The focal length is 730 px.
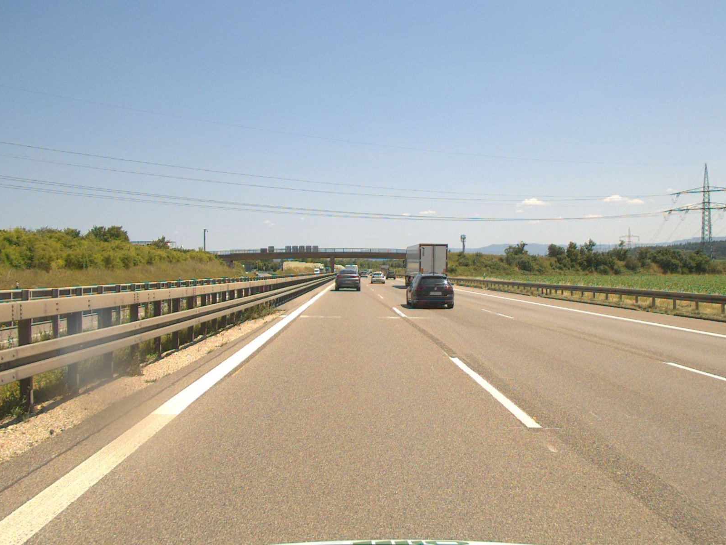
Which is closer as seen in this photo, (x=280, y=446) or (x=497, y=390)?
(x=280, y=446)

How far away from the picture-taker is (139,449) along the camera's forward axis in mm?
6313

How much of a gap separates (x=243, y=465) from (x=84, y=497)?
48.7 inches

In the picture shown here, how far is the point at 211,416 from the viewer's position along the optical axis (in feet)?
25.0

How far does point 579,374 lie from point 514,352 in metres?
2.97

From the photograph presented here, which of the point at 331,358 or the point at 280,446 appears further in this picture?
the point at 331,358

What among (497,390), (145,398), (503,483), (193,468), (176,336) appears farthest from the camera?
(176,336)

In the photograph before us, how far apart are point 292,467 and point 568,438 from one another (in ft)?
8.57

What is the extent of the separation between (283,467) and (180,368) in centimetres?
616

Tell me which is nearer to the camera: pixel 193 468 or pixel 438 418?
pixel 193 468

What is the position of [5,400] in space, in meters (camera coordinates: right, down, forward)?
(-4.12, 1.40, 8.49)

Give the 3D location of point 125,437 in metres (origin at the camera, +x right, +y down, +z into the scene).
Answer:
(-2.16, 1.43, 6.73)

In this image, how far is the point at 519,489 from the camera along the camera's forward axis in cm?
513

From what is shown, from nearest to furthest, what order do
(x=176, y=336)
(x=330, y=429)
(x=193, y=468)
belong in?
(x=193, y=468) → (x=330, y=429) → (x=176, y=336)

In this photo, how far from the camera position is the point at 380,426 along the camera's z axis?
7201mm

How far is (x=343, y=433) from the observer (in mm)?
6923

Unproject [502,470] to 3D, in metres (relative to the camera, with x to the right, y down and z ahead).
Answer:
(1.07, 1.44, 5.60)

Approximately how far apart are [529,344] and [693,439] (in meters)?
8.80

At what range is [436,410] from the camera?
8036 millimetres

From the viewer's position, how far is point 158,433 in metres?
6.87

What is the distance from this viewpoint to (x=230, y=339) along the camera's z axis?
16418 millimetres

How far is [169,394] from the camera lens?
29.5 feet

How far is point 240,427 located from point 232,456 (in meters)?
1.16
